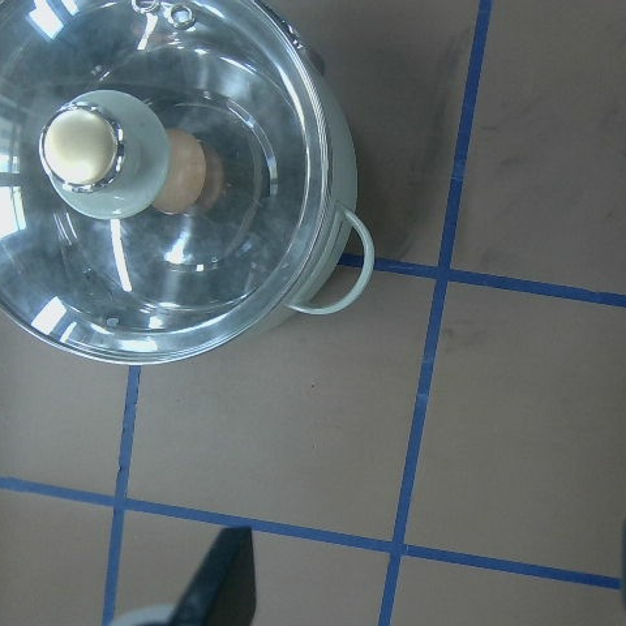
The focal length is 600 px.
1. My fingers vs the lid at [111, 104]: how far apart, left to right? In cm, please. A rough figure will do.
16 left
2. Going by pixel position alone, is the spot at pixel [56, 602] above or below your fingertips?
below
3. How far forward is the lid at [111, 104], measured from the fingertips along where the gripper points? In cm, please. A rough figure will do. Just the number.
17
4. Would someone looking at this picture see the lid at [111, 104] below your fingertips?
no
